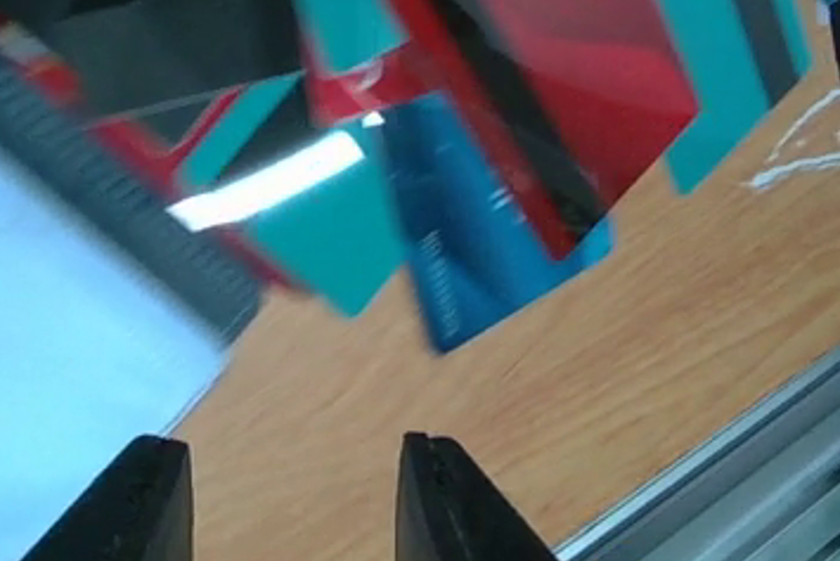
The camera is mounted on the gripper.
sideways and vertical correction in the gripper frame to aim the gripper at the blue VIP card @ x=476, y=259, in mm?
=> 39 millimeters to the right, 37 millimeters down
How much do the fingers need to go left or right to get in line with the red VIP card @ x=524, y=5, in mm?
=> 45 millimeters to the right
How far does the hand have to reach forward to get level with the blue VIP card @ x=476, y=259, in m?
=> Approximately 0.103 meters
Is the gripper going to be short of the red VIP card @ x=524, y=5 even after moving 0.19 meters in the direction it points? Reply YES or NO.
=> NO
